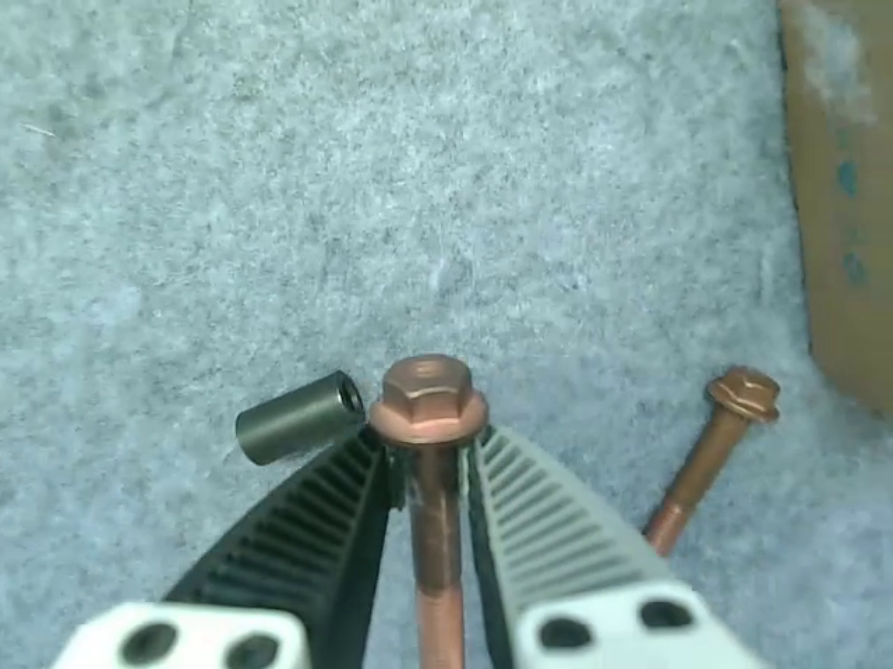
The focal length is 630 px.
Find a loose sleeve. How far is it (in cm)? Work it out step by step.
Location: (299, 417)
Edge pixels: (242, 448), (361, 397)
Span in the image = √((361 - 242)² + (448 - 397)²) = 129 px
True span ≈ 3.7 cm
Depth = focal length × true span / span in the image = 630 × 3.7 / 129 = 18.1 cm
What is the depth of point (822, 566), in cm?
20.7
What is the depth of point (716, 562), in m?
0.207
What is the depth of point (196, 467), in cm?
20.2
